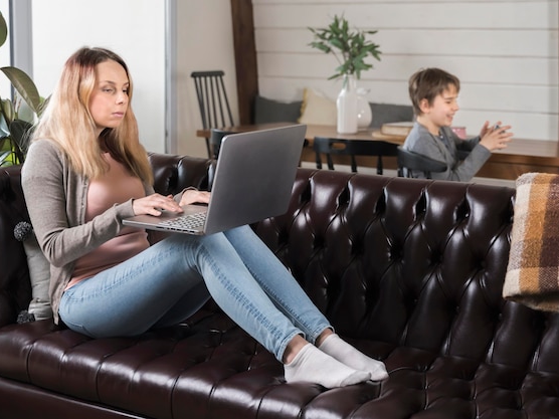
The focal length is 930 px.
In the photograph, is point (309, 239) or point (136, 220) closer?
point (136, 220)

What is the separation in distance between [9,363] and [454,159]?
2152 mm

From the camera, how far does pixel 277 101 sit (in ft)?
22.0

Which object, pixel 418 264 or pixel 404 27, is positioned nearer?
pixel 418 264

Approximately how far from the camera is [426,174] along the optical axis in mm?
3795

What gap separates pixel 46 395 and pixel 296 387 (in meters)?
0.75

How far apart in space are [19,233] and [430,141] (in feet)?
6.00

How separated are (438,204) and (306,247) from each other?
427 millimetres

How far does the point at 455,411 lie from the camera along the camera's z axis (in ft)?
6.60

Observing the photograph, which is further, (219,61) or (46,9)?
(219,61)

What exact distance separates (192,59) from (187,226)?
406 centimetres

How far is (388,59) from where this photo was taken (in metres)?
6.22

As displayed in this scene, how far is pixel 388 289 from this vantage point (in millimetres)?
2574

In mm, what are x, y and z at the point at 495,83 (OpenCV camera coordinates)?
(1381, -805, 5926)

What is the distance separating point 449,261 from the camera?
8.18ft

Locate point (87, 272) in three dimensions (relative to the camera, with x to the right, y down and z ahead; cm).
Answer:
(-54, 18, 262)

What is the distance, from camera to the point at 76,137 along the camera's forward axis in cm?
256

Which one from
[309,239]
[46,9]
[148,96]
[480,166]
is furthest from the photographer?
[148,96]

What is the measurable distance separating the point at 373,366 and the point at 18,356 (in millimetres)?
980

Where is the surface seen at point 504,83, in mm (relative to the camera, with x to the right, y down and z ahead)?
(1431, -801, 5894)

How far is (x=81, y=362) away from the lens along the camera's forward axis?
94.6 inches

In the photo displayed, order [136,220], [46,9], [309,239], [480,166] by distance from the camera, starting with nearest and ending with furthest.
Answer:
[136,220] → [309,239] → [480,166] → [46,9]

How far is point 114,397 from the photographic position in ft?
7.70
